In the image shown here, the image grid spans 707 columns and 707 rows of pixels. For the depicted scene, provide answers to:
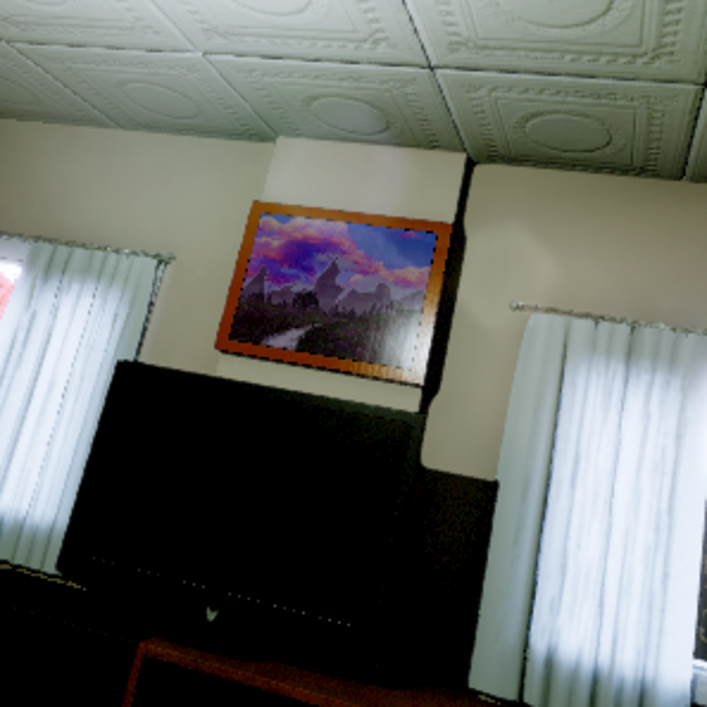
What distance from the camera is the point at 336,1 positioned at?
8.07 ft

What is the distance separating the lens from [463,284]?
11.6 ft

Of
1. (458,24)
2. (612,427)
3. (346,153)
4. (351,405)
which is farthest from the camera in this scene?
(346,153)

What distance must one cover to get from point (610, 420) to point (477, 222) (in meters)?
1.09

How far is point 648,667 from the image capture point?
303cm

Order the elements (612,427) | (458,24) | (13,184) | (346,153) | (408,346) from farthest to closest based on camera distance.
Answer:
(13,184), (346,153), (408,346), (612,427), (458,24)

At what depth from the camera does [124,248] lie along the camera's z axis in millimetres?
4063

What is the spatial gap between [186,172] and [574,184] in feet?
6.76

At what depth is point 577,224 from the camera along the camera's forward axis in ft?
11.2

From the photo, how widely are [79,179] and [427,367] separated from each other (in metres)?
2.32

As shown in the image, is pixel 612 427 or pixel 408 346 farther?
pixel 408 346

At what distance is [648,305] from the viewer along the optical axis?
3258mm

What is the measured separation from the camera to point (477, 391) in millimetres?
3441

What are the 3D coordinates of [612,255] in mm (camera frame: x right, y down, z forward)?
(1187, -450, 3338)

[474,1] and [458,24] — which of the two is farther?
[458,24]

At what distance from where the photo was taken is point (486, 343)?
3460 millimetres

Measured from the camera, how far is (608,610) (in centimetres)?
311

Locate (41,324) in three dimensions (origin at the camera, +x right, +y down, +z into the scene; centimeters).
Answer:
(-159, -18, 416)

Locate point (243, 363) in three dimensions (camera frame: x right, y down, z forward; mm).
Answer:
(-495, 18, 3698)

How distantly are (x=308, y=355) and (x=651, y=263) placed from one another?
1604 millimetres

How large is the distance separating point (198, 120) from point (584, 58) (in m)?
2.14

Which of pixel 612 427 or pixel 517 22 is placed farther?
pixel 612 427

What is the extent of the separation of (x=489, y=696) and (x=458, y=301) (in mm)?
1618
